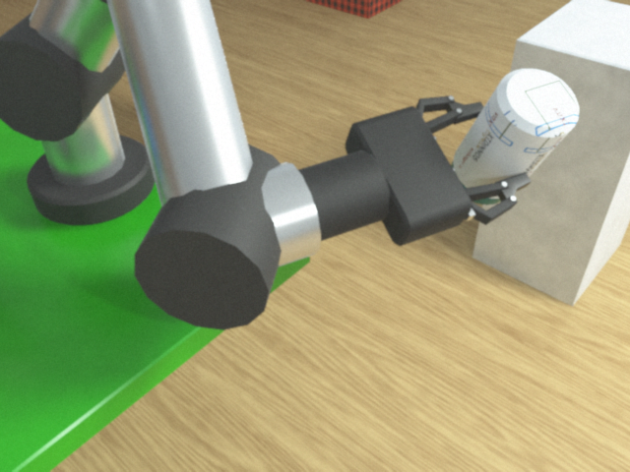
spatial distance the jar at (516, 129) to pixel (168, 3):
0.3 metres
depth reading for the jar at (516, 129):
0.5 metres
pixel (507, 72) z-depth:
2.7 metres
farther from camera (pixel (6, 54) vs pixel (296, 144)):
Pixel (296, 144)
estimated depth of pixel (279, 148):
2.3 metres
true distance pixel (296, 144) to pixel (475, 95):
0.8 metres
